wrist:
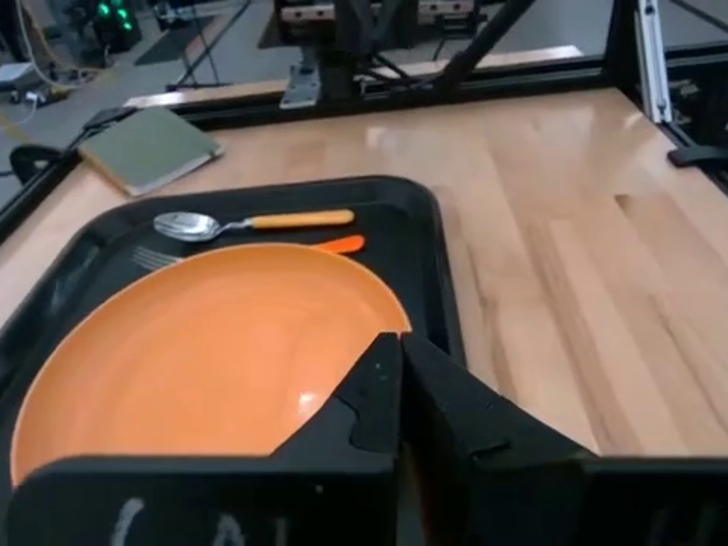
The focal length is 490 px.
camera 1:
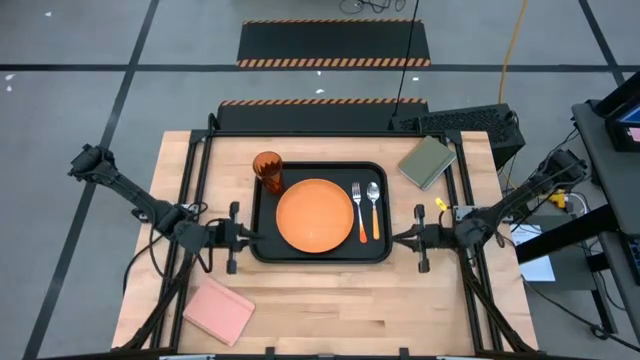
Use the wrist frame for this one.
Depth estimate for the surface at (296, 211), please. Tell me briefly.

Looks like 49.1 centimetres.

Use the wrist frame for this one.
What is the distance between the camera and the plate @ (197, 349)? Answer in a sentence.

The depth is 35.4 centimetres.

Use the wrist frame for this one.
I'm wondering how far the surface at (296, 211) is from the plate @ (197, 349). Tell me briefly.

Around 18.8 centimetres.

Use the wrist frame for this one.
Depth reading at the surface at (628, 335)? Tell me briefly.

32.5 centimetres from the camera.

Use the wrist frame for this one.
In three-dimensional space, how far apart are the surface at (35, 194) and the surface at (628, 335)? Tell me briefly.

Roughly 63.7 centimetres.

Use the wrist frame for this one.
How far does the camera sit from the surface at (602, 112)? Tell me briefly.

Around 57.4 centimetres.

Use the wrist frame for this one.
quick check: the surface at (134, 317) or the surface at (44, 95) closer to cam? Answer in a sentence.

The surface at (134, 317) is closest.

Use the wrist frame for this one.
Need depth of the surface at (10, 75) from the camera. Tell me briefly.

383.1 centimetres or so.

